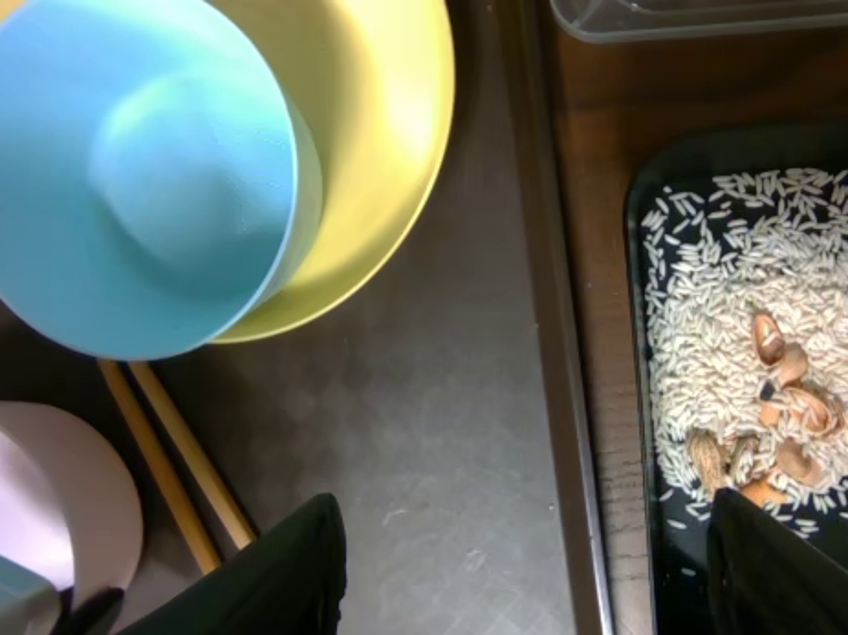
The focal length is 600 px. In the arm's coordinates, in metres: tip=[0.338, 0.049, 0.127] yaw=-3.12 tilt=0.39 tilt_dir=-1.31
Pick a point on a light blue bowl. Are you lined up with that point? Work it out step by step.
Light blue bowl: pixel (130, 154)
Going straight down, the gripper lands at: (549, 399)
Gap right in the image: about -0.167 m
Gap up in the image: about 0.094 m
Image right, in the arm's axes = (cos(yaw), sin(yaw)) = (cos(-3.12), sin(-3.12)) = (-1.000, -0.022)
Image up, in the arm's axes = (-sin(yaw), cos(yaw)) = (0.022, -1.000)
Move = gap right * image right + gap up * image up = -0.167 * (-1.000, -0.022) + 0.094 * (0.022, -1.000) = (0.169, -0.090) m
New position = tip + move = (0.338, 0.049) + (0.169, -0.090) = (0.507, -0.041) m
Length of the move = sqrt(0.169^2 + (-0.090)^2) = 0.191 m
Lined up (within 0.02 m)? 0.191 >= 0.02, so no
